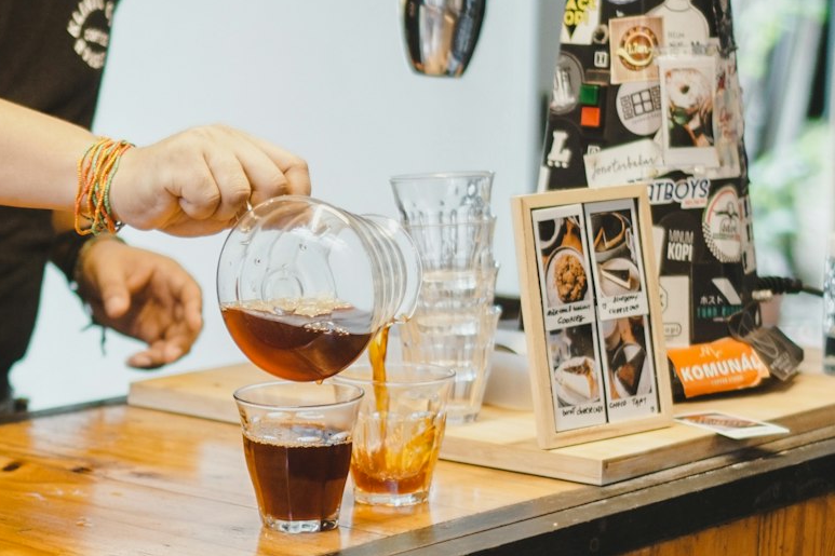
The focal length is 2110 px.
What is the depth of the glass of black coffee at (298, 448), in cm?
169.5
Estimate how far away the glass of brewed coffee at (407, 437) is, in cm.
178.6
